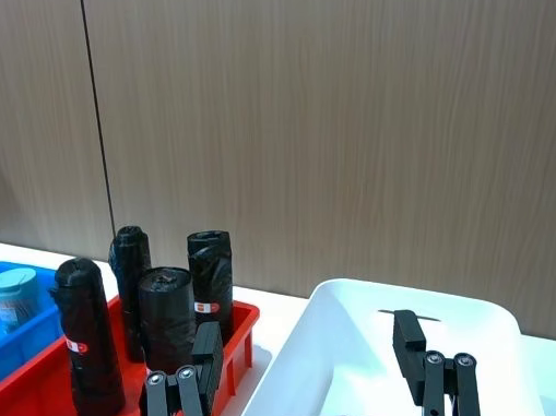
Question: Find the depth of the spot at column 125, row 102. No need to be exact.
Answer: 26 inches

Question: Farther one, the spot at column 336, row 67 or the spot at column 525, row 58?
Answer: The spot at column 336, row 67

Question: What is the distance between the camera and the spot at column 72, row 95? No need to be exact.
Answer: 27 inches

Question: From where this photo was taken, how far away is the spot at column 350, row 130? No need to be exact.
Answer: 22 inches

